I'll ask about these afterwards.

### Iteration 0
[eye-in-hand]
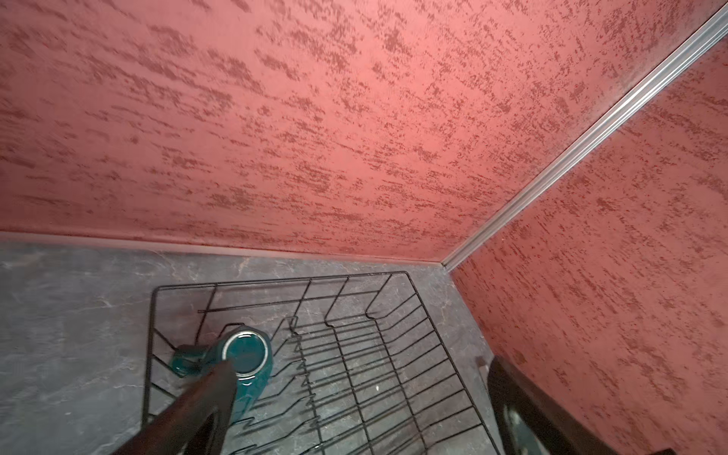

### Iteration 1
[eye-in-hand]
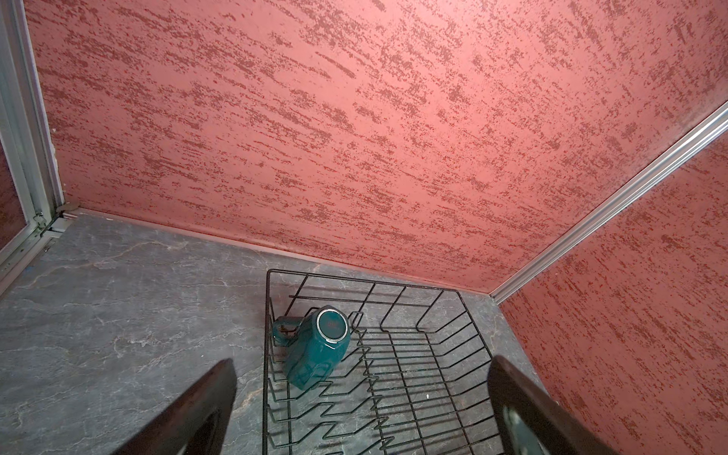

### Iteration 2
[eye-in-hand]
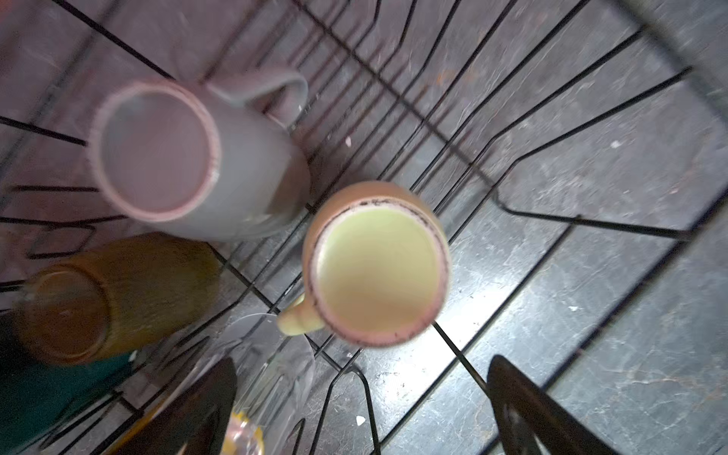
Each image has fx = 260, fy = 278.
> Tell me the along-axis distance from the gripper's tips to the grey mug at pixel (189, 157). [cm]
4.2 cm.
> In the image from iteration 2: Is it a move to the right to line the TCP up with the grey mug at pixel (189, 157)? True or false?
false
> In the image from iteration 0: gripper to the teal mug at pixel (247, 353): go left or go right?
My answer: left.
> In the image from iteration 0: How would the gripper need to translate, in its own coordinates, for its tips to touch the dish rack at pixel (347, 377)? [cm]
Move the gripper 2.7 cm left, 36.3 cm down and 24.2 cm forward.
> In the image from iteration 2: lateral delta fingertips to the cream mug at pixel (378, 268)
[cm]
0.7 cm right.
